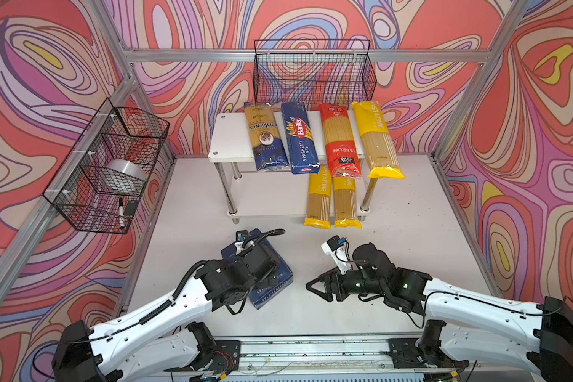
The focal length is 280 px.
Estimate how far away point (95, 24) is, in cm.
80.8
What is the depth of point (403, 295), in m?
0.573
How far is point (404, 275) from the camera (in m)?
0.611
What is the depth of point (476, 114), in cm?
103.5
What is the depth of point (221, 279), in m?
0.527
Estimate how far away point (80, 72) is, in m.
0.745
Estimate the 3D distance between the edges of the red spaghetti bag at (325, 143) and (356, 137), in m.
0.093
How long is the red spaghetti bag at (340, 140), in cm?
27.0
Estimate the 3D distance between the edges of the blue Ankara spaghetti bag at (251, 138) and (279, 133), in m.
0.080
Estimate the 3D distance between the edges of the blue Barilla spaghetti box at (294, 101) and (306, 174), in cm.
26.0
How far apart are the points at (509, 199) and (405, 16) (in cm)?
64.5
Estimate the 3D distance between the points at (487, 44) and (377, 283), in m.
0.872
